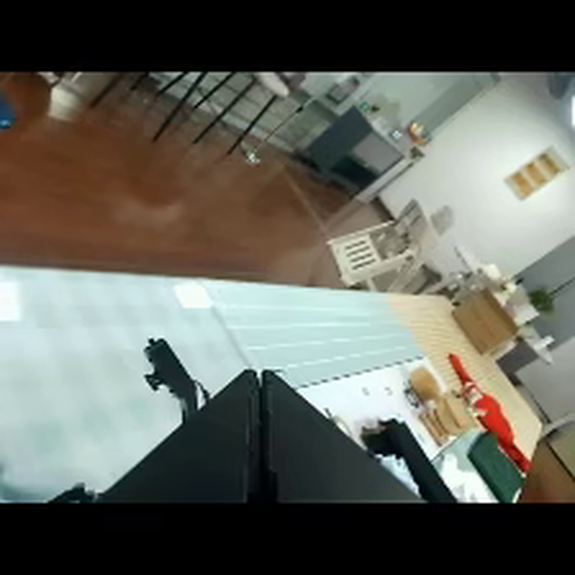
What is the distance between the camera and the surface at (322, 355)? Along the camera's viewing axis, the surface at (322, 355) is 1.3 metres out.
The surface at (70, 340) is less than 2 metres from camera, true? Yes.
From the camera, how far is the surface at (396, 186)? Looking through the camera, the surface at (396, 186) is about 6.5 metres away.
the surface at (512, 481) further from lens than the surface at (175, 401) Yes.
